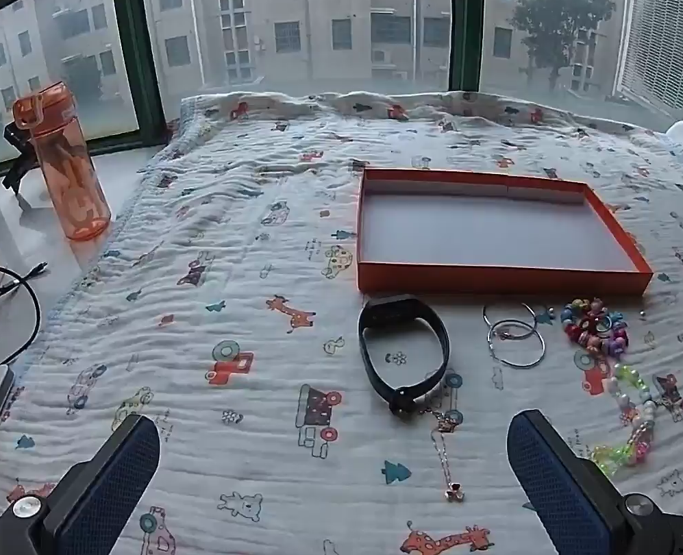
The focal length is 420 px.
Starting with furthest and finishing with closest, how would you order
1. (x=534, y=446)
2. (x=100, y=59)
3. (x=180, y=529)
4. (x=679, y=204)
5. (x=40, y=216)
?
(x=100, y=59) → (x=40, y=216) → (x=679, y=204) → (x=180, y=529) → (x=534, y=446)

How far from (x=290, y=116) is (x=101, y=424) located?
60.6cm

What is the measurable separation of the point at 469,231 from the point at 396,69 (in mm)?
437

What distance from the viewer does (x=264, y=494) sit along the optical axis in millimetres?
233

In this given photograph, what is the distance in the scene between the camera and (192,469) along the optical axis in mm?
245

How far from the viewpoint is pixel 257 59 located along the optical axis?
2.332 feet

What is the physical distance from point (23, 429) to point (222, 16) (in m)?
0.729

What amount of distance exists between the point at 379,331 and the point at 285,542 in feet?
0.605

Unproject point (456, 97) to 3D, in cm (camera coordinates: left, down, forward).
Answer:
(-21.1, -32.9, 70.2)

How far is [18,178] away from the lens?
24.62 inches

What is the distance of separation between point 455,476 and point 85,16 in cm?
94.8

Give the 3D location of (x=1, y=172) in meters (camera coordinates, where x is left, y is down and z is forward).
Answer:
(0.854, -0.276, 0.781)

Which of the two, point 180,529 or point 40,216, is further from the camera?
point 40,216

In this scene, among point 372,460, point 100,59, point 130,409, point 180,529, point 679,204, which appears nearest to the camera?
point 180,529

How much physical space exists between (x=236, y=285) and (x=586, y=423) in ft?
1.070

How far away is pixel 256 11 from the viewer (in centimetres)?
65.1

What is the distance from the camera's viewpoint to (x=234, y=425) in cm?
27.4

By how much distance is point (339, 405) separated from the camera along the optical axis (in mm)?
288

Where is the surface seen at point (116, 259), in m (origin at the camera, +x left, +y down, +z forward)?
(0.261, -0.023, 0.441)

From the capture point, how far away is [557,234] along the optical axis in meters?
0.447

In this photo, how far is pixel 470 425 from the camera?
268 mm

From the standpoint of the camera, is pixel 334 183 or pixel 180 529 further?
pixel 334 183

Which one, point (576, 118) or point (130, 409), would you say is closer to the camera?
point (130, 409)
